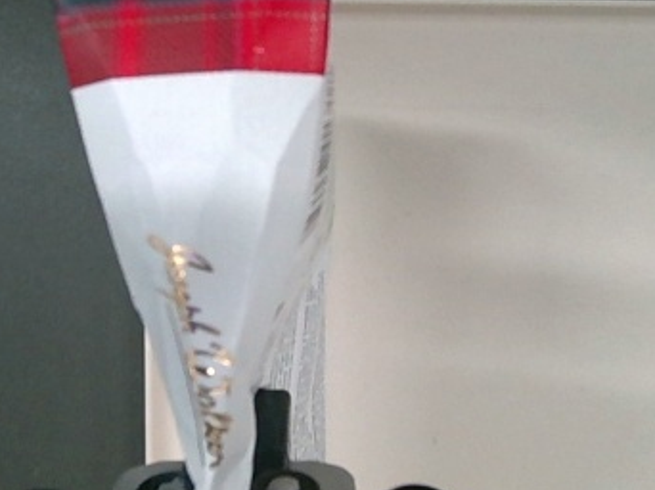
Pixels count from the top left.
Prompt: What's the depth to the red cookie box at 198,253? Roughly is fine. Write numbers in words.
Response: Eleven centimetres

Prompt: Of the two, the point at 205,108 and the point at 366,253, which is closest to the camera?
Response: The point at 205,108

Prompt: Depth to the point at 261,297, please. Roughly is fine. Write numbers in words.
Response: Twelve centimetres

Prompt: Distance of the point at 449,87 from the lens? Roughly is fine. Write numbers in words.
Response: Thirty-five centimetres

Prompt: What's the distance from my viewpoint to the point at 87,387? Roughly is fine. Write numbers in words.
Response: Thirty-five centimetres

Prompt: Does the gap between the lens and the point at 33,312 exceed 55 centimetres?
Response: No

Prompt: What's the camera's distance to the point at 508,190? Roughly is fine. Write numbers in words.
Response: Thirty-five centimetres

